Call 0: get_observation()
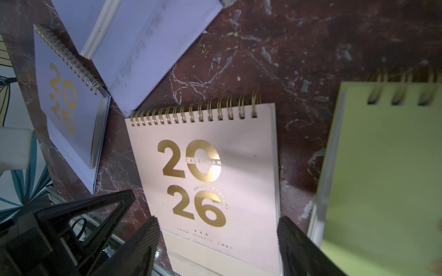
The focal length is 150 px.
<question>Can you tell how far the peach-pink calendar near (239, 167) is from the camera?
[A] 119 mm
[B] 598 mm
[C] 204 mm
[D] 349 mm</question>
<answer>[A]</answer>
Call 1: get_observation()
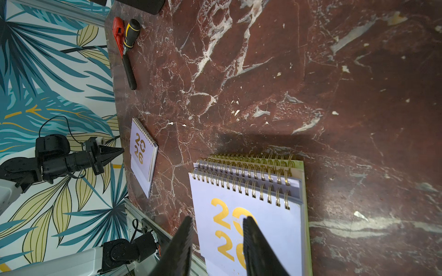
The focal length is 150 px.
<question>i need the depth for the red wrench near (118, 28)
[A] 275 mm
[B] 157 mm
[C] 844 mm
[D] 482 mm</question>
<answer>[D]</answer>
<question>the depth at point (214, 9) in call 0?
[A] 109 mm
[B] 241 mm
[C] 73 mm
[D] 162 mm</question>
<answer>[A]</answer>
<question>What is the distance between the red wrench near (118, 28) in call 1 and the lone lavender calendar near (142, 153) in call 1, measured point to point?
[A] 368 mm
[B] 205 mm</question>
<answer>[A]</answer>
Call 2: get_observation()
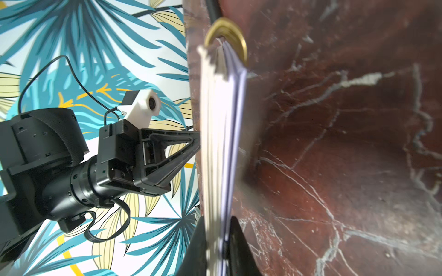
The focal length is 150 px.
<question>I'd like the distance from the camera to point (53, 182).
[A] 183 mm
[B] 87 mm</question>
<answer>[A]</answer>
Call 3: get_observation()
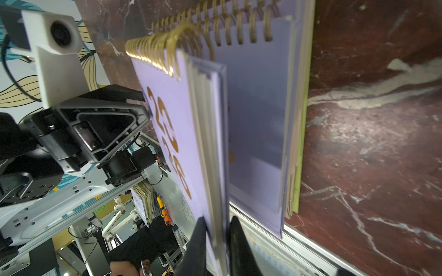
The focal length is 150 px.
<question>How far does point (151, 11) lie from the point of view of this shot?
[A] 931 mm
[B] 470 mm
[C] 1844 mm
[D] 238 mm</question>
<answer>[D]</answer>
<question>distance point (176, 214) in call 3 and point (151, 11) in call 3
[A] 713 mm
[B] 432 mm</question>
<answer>[A]</answer>
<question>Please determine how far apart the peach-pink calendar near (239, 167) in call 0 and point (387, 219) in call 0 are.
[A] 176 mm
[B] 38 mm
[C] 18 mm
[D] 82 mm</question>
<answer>[D]</answer>
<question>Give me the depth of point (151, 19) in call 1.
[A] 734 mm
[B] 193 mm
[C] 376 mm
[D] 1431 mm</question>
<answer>[C]</answer>
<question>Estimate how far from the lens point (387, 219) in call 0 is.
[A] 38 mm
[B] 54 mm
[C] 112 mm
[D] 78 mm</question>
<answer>[D]</answer>
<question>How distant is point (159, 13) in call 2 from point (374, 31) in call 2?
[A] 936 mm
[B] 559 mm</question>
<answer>[B]</answer>
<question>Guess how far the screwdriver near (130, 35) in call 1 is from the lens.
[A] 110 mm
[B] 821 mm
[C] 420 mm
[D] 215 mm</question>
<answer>[C]</answer>
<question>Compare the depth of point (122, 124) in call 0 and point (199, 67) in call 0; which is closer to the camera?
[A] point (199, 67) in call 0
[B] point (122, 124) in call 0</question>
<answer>[A]</answer>
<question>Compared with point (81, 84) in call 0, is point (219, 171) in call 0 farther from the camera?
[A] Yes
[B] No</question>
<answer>[B]</answer>
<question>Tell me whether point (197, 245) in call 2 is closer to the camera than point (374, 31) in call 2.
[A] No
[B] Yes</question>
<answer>[B]</answer>
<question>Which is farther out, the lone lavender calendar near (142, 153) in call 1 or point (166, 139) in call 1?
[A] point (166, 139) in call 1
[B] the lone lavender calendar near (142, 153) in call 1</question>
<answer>[B]</answer>
